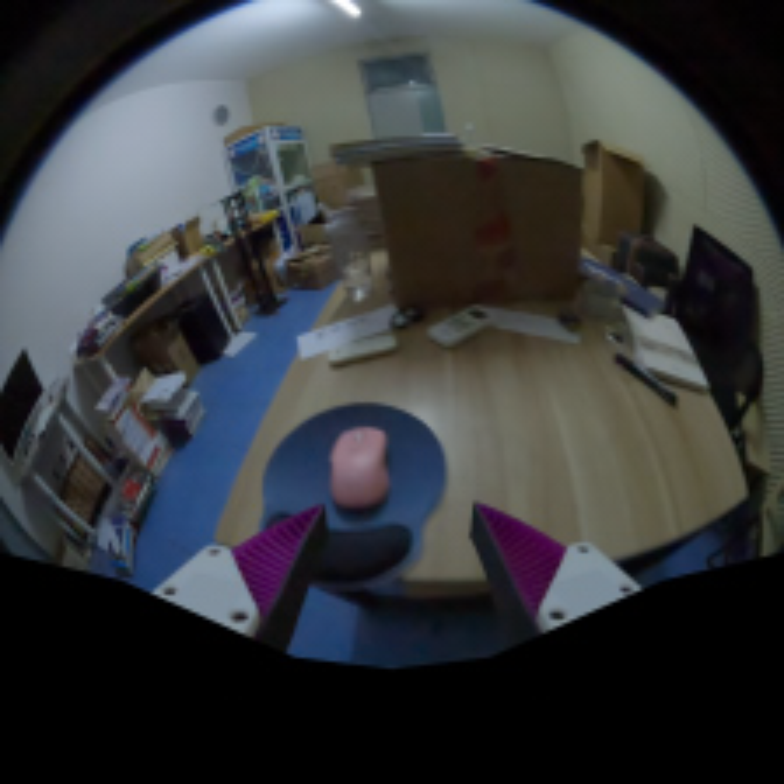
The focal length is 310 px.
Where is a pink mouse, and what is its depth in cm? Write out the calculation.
Pixel: (362, 477)
Endpoints: (334, 467), (386, 467)
Span in the image = 386 − 334 = 52 px
True span ≈ 5.6 cm
Distance from the camera = focal length × true span / span in the image = 310 × 5.6 / 52 = 33.4 cm
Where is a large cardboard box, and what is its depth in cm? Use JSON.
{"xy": [460, 225], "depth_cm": 48.6}
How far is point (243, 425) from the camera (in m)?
1.466
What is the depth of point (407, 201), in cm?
46.0
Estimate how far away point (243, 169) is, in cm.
236.7
